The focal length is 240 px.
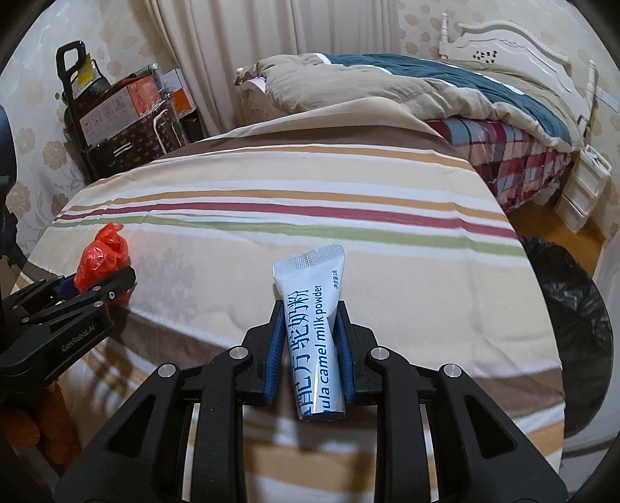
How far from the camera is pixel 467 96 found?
0.33 m

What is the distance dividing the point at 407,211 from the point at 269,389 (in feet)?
0.54

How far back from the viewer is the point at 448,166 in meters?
0.22

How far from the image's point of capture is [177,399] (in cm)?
5.3

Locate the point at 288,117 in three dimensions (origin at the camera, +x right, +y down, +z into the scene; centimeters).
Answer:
(-3.1, -17.8, 28.5)

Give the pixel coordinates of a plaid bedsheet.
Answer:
(519,159)

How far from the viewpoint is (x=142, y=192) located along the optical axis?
10.24 inches

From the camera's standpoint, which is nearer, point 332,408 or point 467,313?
point 332,408

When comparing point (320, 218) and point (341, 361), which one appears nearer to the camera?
point (341, 361)

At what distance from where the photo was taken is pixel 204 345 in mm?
125

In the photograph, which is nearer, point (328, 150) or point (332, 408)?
point (332, 408)

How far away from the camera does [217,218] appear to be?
199 millimetres

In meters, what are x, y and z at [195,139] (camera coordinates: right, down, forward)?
(-0.884, -0.843, 1.541)

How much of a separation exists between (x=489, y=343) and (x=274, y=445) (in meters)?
0.13

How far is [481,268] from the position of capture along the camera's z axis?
0.447 ft

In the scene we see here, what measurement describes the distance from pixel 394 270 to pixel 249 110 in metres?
1.58

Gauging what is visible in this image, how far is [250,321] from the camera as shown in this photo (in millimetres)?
133

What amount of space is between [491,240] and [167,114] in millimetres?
1470

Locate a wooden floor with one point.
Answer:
(543, 228)
